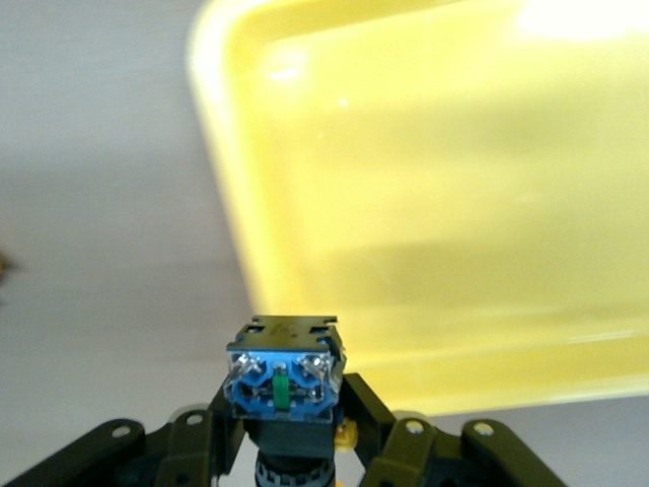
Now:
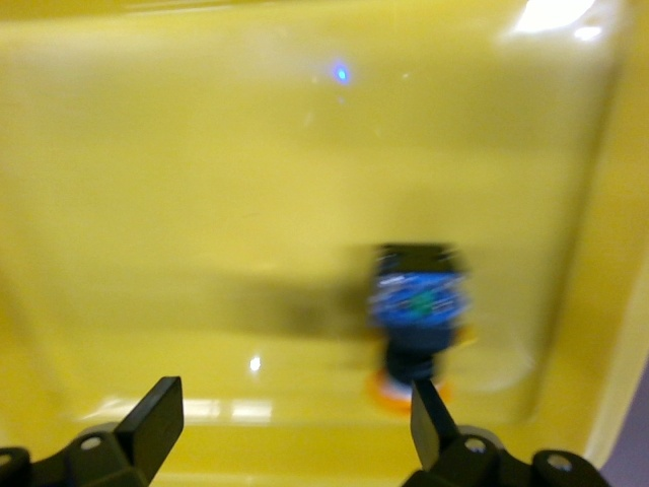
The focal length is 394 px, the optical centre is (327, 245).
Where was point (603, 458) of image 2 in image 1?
out of view
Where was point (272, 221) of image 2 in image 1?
[534, 153]
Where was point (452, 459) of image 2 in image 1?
on the gripper
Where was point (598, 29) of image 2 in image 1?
out of view
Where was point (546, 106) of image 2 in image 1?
out of view
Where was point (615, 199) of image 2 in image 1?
out of view
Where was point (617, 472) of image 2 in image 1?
out of view
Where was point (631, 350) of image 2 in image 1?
out of view
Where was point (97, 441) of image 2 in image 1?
on the gripper
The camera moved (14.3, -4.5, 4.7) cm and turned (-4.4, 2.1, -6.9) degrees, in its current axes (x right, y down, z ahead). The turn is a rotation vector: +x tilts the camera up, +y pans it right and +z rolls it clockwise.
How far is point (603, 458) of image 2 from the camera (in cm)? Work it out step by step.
Match in image 1: out of view, so can't triangulate
Depth by eye ≈ 18.9 cm
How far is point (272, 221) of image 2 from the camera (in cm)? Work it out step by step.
Match in image 1: (534, 153)
Lens distortion: small
With the camera's turn undone = (534, 153) rotated by (4.4, -2.1, 6.9) degrees = (531, 148)
Shift in x = 531 − 272 = 259 px
Pixels from centre = 531 − 327 = 204 px
Depth = (focal length × move right − pixels from centre × move ahead) ÷ shift = (394 × 14.3 − 204 × 4.7) ÷ 259 = (5634.2 − 958.8) ÷ 259 = 4675.4 ÷ 259 = 18.1 cm
